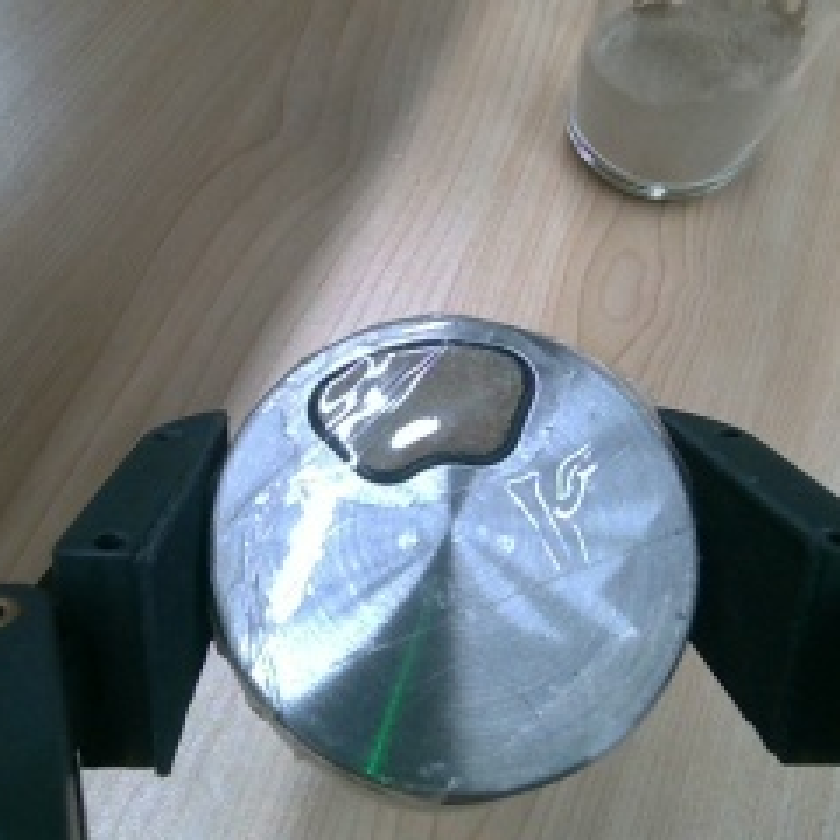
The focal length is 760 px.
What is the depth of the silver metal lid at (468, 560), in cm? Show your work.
True size ≈ 5.2 cm
Edges: (215, 560), (694, 560)
Size in the image = 694 - 215 = 479 px
Depth = focal length * true size / size in the image = 760 * 5.2 / 479 = 8.3 cm
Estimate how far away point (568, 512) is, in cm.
8.3
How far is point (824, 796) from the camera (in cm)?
23.7
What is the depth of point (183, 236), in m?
0.321
